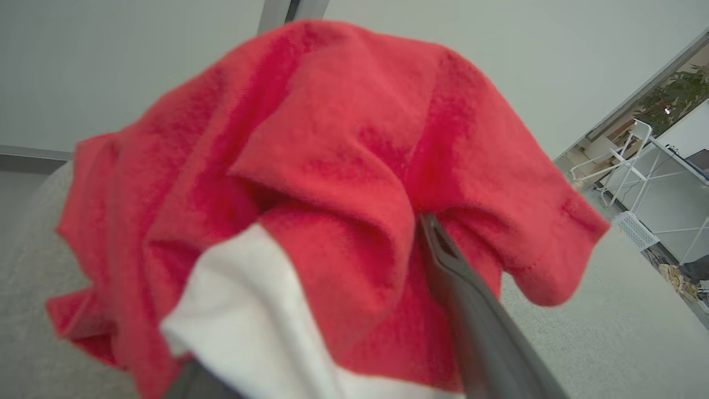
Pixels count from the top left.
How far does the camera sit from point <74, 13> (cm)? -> About 30.4 cm.
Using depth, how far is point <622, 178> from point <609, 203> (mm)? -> About 282 mm.
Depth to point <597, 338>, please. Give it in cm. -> About 25.4 cm.
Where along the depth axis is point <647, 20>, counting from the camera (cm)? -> About 55.9 cm.
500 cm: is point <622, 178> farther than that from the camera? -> Nope.
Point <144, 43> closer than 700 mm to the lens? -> Yep.
